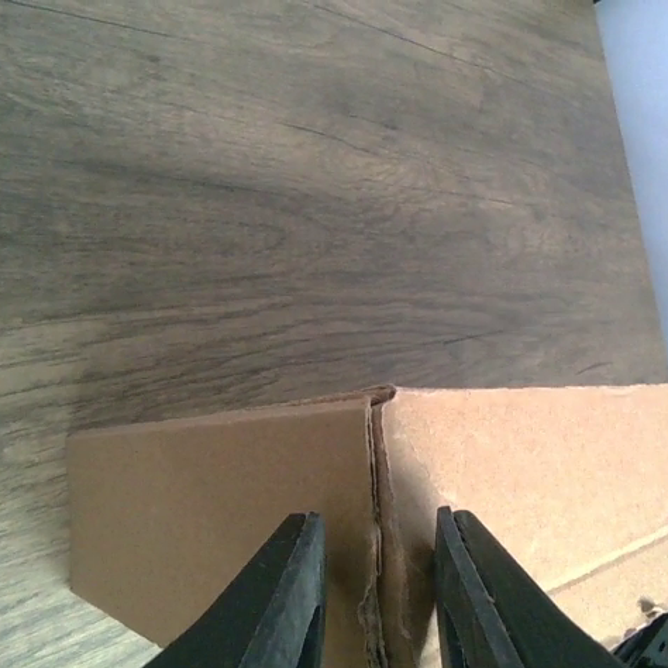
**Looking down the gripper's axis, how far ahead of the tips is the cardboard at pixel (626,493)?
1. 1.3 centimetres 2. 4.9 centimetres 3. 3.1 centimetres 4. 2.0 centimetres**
2

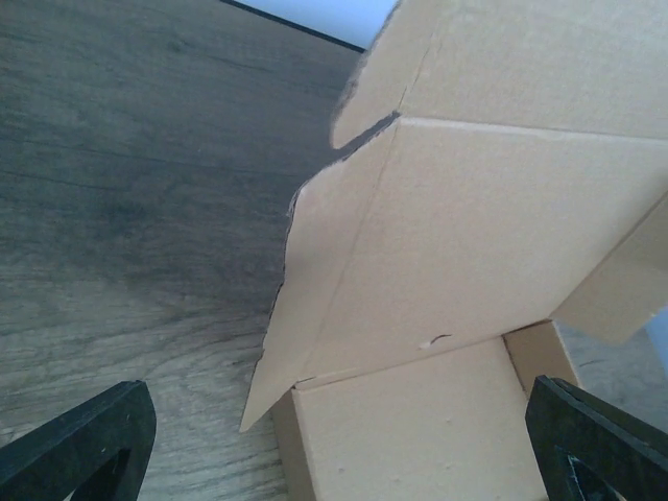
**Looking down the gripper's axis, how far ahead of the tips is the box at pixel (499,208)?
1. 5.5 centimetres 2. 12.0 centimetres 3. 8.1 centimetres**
2

